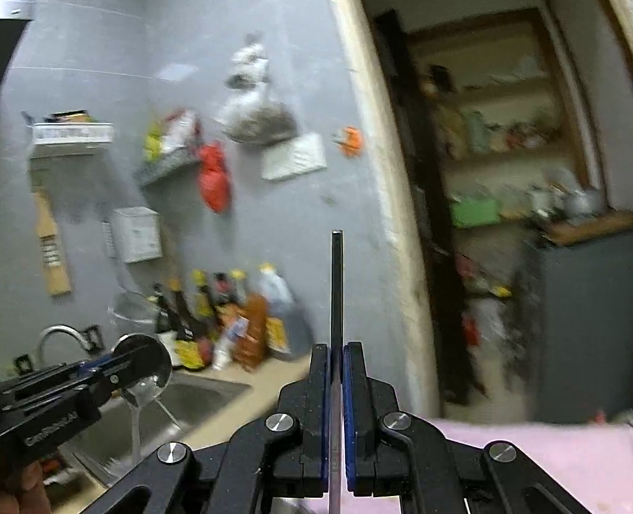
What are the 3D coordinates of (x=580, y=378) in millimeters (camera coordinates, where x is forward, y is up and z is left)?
(871, -413, -900)

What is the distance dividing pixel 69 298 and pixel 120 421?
354 millimetres

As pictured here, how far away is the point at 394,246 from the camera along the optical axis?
77.0 cm

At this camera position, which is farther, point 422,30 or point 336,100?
point 422,30

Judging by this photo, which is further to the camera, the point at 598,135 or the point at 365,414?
the point at 598,135

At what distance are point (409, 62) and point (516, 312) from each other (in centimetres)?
133.4

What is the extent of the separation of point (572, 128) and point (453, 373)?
1434 mm

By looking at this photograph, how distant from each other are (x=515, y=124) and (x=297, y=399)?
2068 mm

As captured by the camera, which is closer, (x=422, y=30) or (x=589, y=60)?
(x=589, y=60)

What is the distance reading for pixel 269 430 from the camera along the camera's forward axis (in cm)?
7.5

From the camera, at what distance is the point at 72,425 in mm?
106

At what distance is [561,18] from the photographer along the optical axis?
3.537 feet

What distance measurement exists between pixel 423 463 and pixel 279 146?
2.795 feet

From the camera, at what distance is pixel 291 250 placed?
0.892 metres

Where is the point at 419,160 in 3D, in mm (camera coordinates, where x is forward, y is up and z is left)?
(1490, 442, -466)

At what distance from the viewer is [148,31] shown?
3.382ft

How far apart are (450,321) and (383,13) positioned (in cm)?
152.9

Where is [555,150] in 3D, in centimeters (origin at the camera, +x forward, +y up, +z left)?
(153.6, 61.1, -133.6)

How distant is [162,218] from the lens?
1.073m

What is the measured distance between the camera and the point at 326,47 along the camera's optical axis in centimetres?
73.7

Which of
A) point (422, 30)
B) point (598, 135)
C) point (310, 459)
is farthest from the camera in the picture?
point (422, 30)

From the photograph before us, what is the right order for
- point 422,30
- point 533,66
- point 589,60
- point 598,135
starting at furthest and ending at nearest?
point 422,30 → point 533,66 → point 598,135 → point 589,60

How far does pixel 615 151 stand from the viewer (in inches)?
40.15
